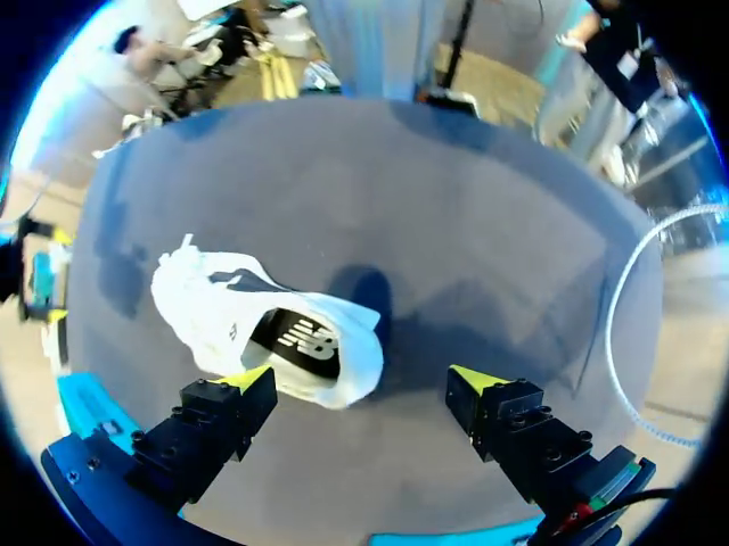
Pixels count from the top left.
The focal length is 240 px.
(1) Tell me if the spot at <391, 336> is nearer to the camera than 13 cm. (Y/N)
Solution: N
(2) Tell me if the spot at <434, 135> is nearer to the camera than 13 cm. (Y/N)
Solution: N
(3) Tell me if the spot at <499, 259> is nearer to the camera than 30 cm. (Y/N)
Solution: Y
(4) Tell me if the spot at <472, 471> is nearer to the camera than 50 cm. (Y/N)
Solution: Y
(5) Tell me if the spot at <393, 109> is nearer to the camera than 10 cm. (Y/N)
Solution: N
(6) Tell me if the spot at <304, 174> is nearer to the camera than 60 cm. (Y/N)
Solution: Y
